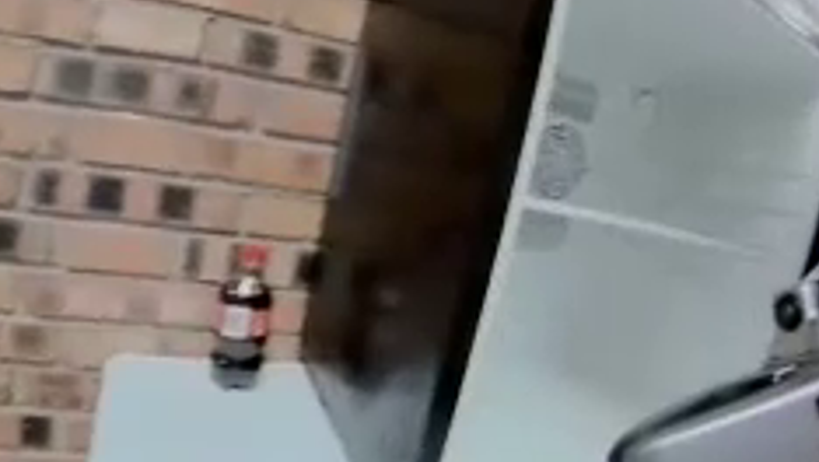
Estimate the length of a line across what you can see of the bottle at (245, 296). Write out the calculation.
Physical size ≈ 15.1 cm
Edges: (234, 387), (252, 245)
Size in the image = √((252 - 234)² + (387 - 245)²) = 143 px
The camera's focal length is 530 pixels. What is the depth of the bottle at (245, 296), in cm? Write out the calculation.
Distance from the camera = focal length × physical size / size in the image = 530 × 15.1 / 143 = 56.0 cm
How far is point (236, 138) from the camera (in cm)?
55.9
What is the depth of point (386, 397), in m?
0.389
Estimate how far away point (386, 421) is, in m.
0.383
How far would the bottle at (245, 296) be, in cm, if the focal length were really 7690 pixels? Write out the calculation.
Distance from the camera = focal length × physical size / size in the image = 7690 × 15.1 / 143 = 812.0 cm
